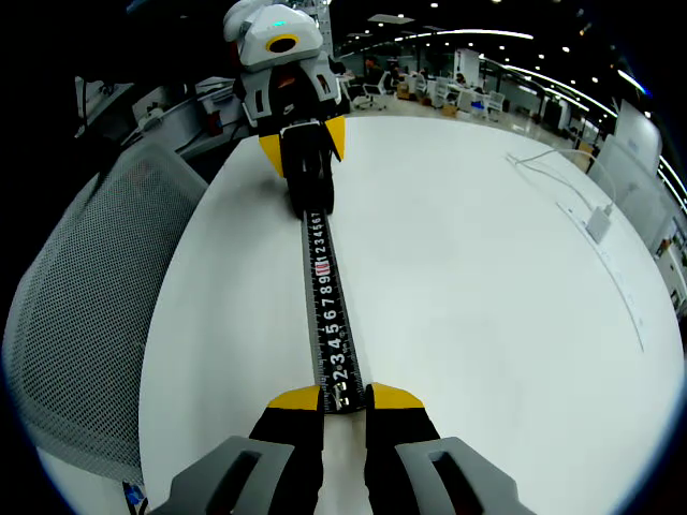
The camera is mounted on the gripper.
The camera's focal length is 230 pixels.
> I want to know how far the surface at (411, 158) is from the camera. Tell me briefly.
Roughly 299 millimetres from the viewpoint.
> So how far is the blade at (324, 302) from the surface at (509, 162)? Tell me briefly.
426 millimetres
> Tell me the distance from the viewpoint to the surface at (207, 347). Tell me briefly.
It's 144 millimetres away.
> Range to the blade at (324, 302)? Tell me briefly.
Around 155 millimetres.
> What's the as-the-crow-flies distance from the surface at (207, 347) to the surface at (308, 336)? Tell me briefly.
~82 millimetres
